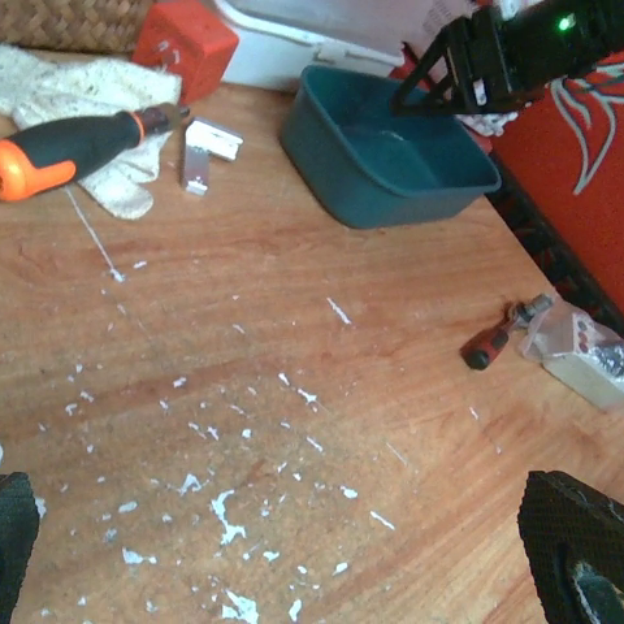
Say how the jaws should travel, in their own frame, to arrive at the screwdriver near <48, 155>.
left: 13.1 cm / up: 3.1 cm / forward: 22.6 cm
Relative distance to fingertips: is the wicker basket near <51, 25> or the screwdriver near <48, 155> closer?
the screwdriver
